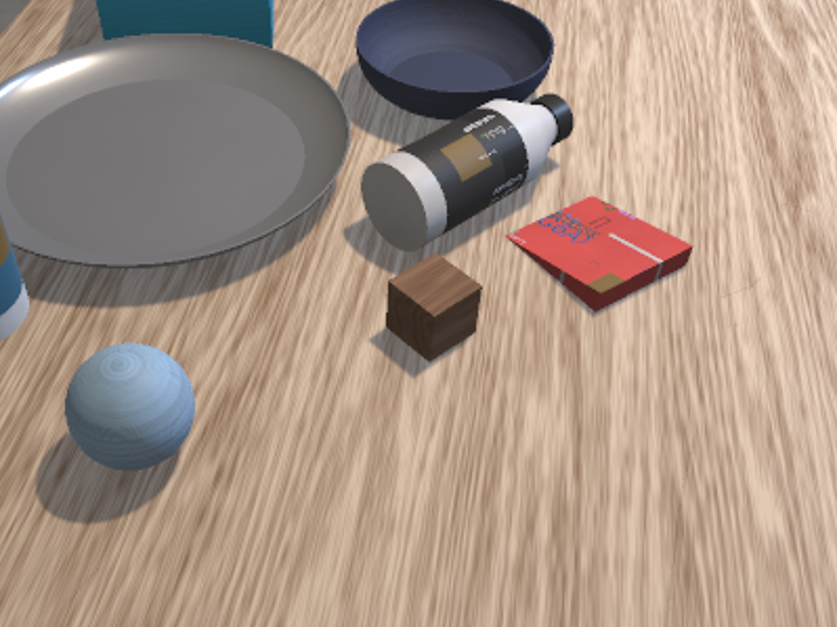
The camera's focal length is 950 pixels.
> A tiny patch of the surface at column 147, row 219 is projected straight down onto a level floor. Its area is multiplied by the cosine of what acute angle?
about 0°
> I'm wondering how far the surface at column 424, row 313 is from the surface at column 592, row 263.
about 11.5 centimeters
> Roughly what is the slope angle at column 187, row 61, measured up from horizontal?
about 28°
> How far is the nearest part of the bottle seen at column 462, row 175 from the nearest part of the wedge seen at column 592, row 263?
about 1.9 centimeters
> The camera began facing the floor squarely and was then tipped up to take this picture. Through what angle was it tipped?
about 45°
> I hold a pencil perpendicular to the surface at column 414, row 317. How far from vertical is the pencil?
about 89°
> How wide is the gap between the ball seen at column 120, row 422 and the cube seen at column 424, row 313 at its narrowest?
about 11.3 centimeters
